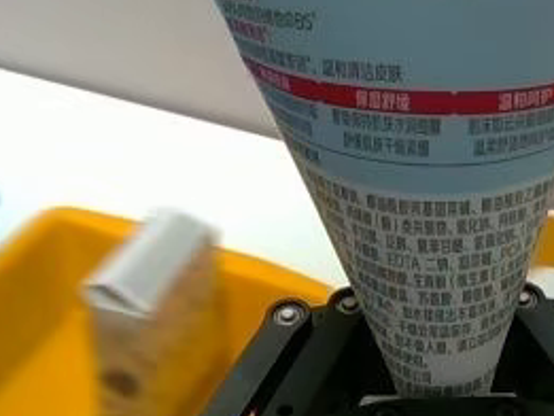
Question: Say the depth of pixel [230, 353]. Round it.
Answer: Maybe 47 cm.

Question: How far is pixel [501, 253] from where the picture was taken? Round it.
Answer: The depth is 12 cm.

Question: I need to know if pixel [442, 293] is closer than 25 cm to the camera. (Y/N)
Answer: Y

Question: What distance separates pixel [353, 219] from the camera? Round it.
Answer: I'd say 12 cm.

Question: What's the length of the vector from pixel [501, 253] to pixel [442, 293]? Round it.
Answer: That's roughly 1 cm.

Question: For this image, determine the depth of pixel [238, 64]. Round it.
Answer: It's roughly 62 cm from the lens.

